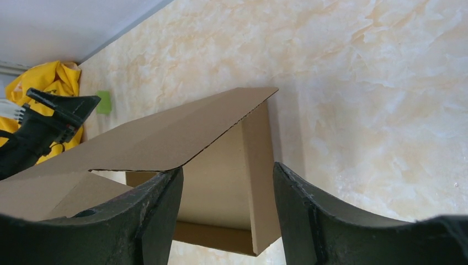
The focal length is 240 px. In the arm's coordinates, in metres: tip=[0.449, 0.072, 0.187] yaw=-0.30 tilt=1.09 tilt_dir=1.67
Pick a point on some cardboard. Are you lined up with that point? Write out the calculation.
Cardboard: pixel (219, 226)
Going straight down, the gripper lands at: (314, 160)
Error right in the image ≈ -0.141 m
Error up in the image ≈ -0.099 m
Image right, in the arm's axes = (cos(yaw), sin(yaw)) = (cos(-0.30), sin(-0.30)) = (0.955, -0.296)
Image up, in the arm's axes = (-sin(yaw), cos(yaw)) = (0.296, 0.955)
Move = error right * image right + error up * image up = -0.141 * (0.955, -0.296) + (-0.099) * (0.296, 0.955) = (-0.164, -0.053) m
Target = tip + move = (0.449, 0.072) + (-0.164, -0.053) = (0.285, 0.019) m
Distance to move = sqrt((-0.164)^2 + (-0.053)^2) = 0.172 m
Lined up (within 0.02 m)? 0.172 >= 0.02, so no
